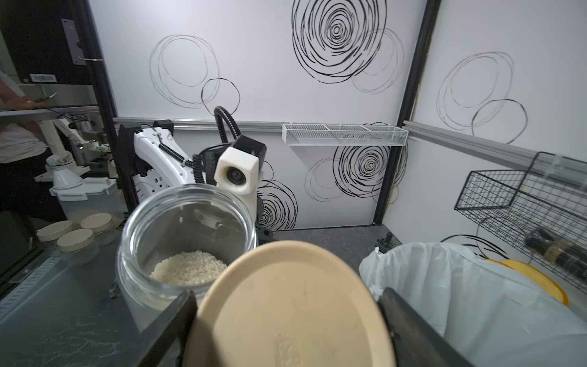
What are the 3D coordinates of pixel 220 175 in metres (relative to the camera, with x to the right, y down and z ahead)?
(-0.059, -0.006, 0.181)

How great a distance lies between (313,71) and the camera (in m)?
0.696

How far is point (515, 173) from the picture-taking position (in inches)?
19.22

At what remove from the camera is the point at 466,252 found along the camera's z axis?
13.65 inches

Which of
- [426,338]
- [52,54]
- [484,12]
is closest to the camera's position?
[426,338]

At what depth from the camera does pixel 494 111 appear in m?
0.528

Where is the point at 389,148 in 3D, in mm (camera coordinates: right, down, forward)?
(426, -134, 858)

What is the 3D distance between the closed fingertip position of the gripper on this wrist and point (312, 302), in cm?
1.4

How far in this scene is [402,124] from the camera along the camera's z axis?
799mm

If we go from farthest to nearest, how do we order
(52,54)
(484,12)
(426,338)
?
(52,54), (484,12), (426,338)

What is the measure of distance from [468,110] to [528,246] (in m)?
0.406

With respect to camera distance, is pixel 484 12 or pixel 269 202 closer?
pixel 484 12

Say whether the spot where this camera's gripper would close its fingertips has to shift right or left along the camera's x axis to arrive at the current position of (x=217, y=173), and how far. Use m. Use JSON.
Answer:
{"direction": "left", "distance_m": 0.062}

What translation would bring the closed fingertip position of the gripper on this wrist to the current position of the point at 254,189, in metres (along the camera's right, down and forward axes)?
(-0.032, -0.045, 0.096)

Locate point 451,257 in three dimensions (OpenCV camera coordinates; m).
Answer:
(0.286, 0.121, 0.358)

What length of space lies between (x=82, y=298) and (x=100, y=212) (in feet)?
1.003

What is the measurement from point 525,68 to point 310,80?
528mm

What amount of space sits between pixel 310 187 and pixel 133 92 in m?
0.680

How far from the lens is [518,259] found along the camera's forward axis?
49.1 centimetres

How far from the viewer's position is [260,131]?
0.746 metres

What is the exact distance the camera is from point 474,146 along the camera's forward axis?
21.50 inches

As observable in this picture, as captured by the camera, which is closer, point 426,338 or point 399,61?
point 426,338

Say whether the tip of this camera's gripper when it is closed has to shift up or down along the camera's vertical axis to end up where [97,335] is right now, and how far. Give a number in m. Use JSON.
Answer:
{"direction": "down", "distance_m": 0.274}

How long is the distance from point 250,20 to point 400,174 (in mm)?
764

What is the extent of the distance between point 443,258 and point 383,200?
59.4 centimetres

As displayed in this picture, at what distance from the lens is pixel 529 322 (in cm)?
29.3
